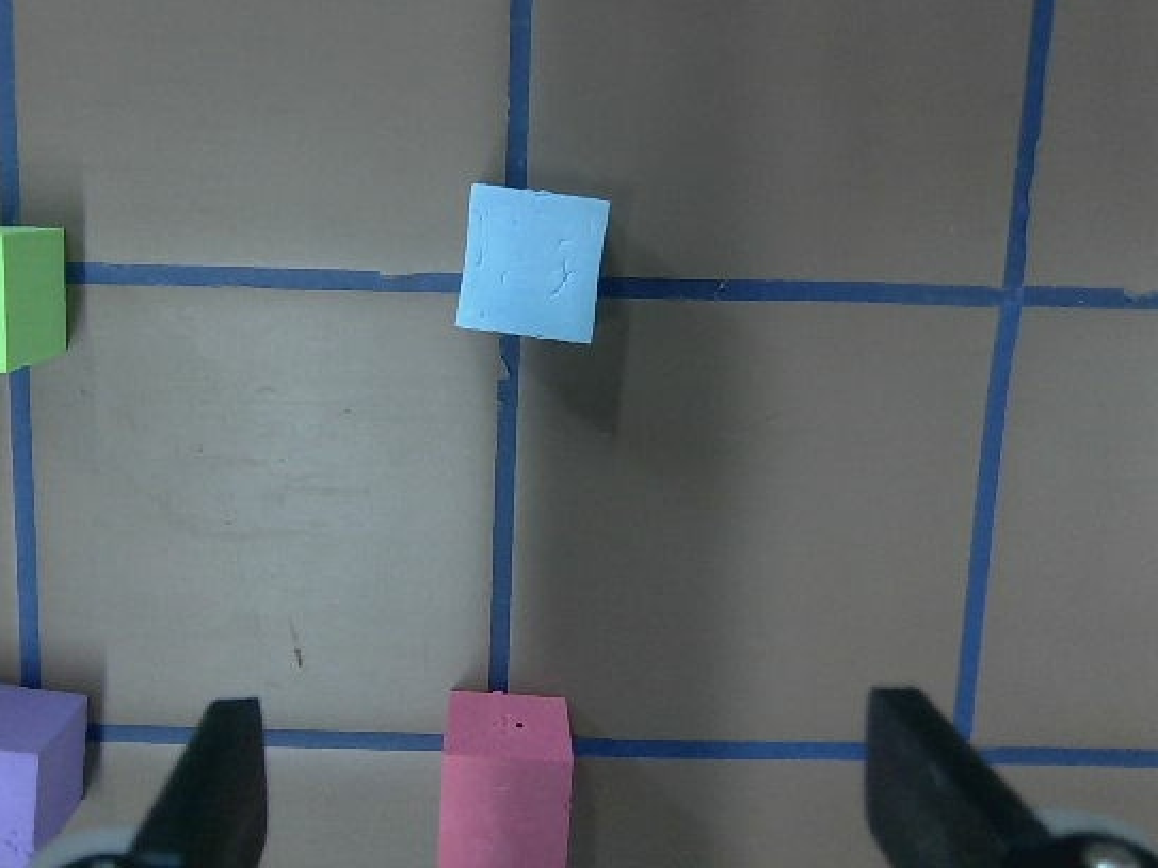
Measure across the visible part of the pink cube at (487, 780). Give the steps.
Physical size ≈ 5.8 cm
Opposite edges: (441, 779), (569, 784)
Size in the image = √((569 - 441)² + (784 - 779)²) = 128 px
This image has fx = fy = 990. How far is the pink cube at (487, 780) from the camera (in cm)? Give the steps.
Depth = focal length × physical size / size in the image = 990 × 5.8 / 128 = 44.9 cm
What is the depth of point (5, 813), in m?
0.469
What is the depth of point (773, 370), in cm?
48.0
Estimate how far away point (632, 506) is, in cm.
49.1
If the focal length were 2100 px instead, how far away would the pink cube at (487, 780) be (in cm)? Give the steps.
Depth = focal length × physical size / size in the image = 2100 × 5.8 / 128 = 95.2 cm
